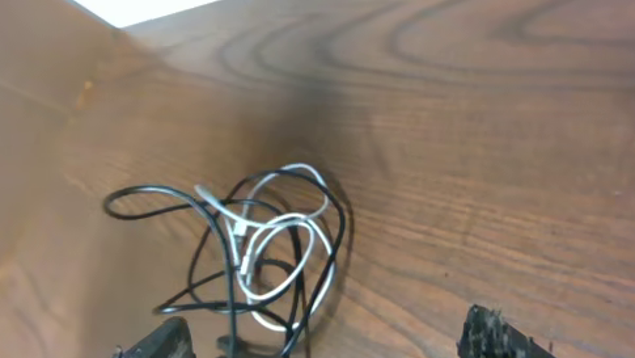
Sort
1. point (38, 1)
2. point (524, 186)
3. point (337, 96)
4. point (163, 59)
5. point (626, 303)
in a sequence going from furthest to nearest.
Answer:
point (38, 1) > point (163, 59) > point (337, 96) > point (524, 186) > point (626, 303)

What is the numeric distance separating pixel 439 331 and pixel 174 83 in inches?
21.55

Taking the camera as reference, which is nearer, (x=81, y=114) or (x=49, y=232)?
(x=49, y=232)

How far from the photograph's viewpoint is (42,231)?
81.2 cm

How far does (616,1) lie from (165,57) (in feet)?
2.085

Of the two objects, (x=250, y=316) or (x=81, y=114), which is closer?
(x=250, y=316)

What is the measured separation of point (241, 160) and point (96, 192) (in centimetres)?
37.4

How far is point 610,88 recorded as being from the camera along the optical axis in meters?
0.254

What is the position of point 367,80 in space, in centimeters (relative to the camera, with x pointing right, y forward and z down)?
(4.5, 38.9, -8.8)

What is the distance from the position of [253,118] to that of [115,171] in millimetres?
326

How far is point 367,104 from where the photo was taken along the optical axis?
37.8 centimetres

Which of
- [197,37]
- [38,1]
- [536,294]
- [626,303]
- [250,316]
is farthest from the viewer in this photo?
[38,1]

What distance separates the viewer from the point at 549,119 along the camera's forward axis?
0.271 meters

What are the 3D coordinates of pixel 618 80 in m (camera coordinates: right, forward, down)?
(0.178, 0.253, -0.058)

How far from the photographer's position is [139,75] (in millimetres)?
771

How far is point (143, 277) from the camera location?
1.684 ft

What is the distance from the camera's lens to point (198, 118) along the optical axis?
0.569m

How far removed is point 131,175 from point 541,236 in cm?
57.2

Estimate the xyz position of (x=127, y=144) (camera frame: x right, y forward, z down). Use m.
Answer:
(-0.308, 0.690, -0.055)

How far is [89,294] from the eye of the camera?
59.1cm

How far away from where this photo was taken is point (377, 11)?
0.415 m

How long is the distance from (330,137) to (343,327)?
170 mm

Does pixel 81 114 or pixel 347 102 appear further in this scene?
pixel 81 114
